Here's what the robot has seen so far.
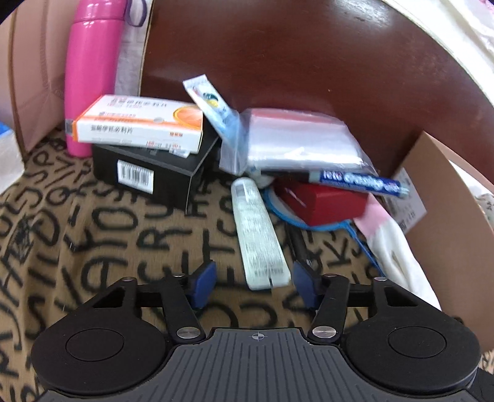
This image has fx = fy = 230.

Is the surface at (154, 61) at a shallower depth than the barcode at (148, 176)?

no

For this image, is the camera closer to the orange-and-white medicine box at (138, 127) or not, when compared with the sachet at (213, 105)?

yes

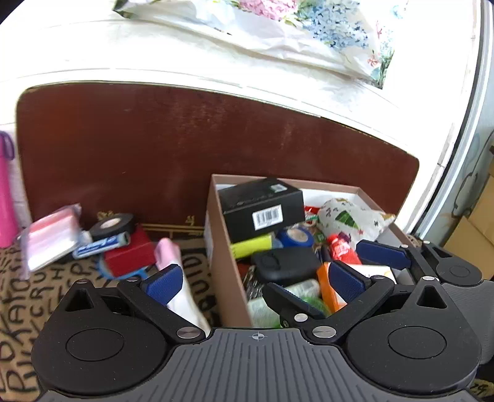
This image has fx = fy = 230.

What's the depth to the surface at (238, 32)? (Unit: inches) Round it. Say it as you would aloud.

ten inches

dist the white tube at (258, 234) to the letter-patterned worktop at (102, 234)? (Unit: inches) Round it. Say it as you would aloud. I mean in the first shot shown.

five inches

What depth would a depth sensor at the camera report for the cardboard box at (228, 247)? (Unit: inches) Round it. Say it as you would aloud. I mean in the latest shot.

nine inches

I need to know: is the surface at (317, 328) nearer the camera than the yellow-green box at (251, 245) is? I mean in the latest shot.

yes

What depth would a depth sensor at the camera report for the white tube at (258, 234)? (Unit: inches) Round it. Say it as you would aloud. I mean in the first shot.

seven inches

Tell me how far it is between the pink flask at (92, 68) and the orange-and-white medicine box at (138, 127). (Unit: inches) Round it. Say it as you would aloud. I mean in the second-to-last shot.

four inches

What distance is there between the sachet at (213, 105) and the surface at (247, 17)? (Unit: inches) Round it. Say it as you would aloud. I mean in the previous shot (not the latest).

four inches

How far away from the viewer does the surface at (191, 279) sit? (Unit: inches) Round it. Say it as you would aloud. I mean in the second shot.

twelve inches

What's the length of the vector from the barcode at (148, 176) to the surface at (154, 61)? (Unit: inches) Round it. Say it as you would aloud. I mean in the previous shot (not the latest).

six inches

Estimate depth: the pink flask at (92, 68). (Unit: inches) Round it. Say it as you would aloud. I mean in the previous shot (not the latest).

six inches

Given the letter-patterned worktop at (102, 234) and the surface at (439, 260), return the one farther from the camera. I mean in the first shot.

the surface at (439, 260)

